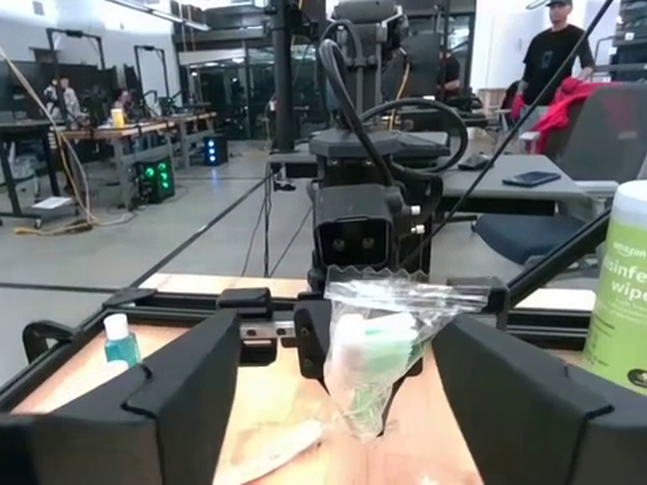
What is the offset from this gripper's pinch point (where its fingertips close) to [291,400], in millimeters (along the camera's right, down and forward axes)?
(-37, 151, 357)

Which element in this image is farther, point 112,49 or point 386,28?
point 112,49

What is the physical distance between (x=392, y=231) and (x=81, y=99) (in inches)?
212.76

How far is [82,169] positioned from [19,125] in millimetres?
746

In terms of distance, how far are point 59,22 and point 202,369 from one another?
654.7 centimetres

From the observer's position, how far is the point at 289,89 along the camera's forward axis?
4.020 ft

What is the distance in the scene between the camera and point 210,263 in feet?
10.55

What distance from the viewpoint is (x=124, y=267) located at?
3.18 m

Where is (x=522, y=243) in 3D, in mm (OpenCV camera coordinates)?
(788, 3, 1787)

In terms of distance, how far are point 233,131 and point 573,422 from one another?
6.54 metres

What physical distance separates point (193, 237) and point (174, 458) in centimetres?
386.3

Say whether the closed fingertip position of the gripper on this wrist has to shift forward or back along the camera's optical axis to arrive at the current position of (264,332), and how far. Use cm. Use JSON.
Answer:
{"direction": "forward", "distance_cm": 18.3}

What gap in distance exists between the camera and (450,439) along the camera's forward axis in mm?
416

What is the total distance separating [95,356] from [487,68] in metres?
5.79

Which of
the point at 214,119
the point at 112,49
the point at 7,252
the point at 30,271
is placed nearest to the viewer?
the point at 30,271

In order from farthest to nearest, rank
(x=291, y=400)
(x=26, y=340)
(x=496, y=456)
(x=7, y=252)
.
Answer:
(x=7, y=252), (x=26, y=340), (x=291, y=400), (x=496, y=456)

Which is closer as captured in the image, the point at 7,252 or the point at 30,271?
the point at 30,271

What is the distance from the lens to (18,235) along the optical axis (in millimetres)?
3963

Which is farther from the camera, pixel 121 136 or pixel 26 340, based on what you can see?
pixel 121 136

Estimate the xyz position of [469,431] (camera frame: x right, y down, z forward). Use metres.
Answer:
(0.029, 0.038, 0.089)

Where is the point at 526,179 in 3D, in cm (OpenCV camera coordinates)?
(52.8, -16.4, 117.6)

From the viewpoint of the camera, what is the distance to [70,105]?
14.548ft

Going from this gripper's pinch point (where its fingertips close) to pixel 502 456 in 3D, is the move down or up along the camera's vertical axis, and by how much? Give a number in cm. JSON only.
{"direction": "down", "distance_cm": 1.8}

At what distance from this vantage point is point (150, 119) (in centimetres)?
536.8

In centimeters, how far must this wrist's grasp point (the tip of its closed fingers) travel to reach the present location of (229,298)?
18.7

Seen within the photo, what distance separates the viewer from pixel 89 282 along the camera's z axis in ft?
9.64

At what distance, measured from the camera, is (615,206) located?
0.45 metres
